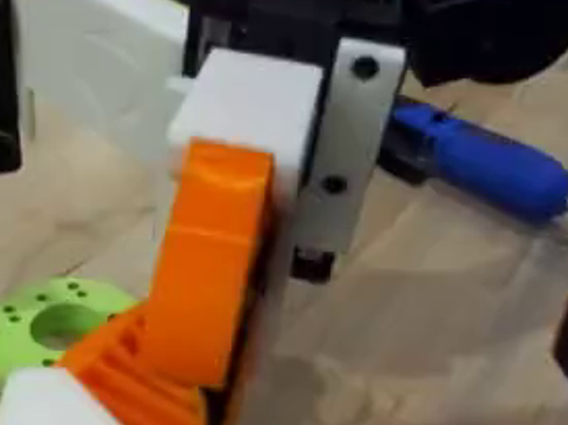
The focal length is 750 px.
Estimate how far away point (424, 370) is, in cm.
41.3
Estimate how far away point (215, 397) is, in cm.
16.0
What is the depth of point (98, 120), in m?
0.282
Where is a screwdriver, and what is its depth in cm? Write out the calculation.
Location: (436, 145)
Endpoints: (483, 199), (507, 139)
Span in pixels = sqrt((507 - 483)^2 + (199 - 139)^2) = 65 px
Physical span: about 4.5 cm
Depth = focal length * physical span / span in pixels = 750 * 4.5 / 65 = 51.9 cm
